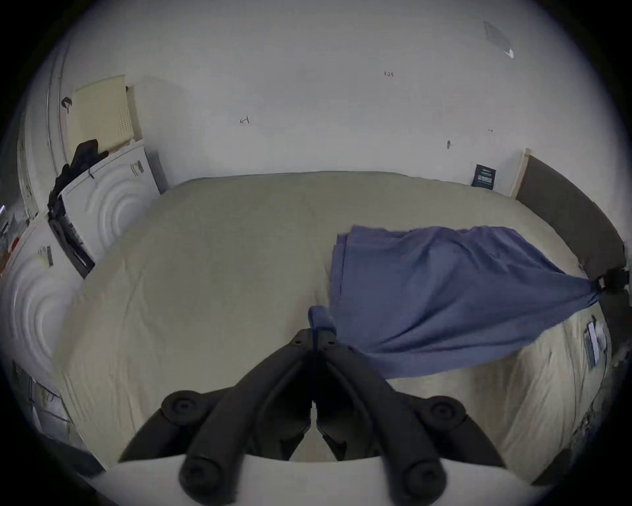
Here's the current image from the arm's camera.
<question>Report the depth value at the point at (426, 213).
Options: 40.8 in | 18.8 in</question>
<answer>18.8 in</answer>
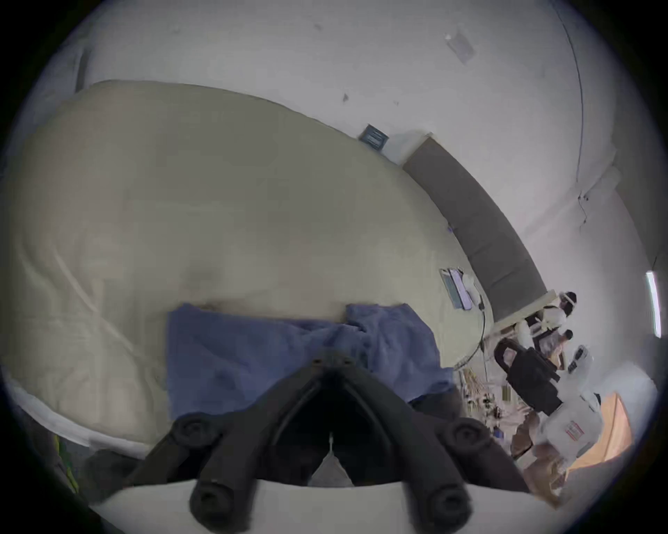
<question>Report the depth value at the point at (350, 102).
Options: 32.8 in | 62.4 in | 118.5 in | 225.1 in</question>
<answer>32.8 in</answer>
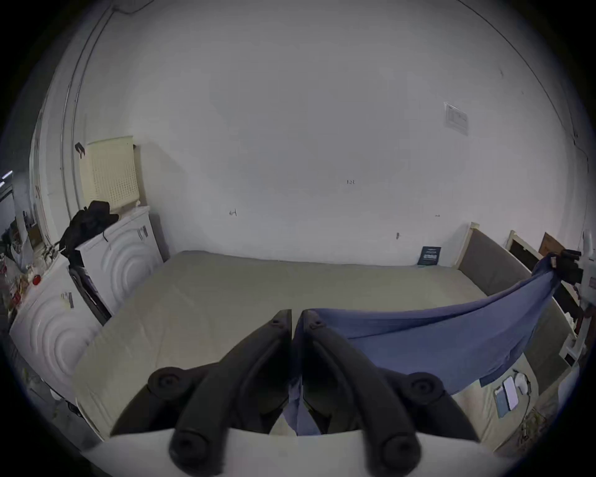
<question>Report the depth value at the point at (376, 148).
Options: 15.2 in | 7.8 in | 57.6 in | 29.6 in</question>
<answer>29.6 in</answer>
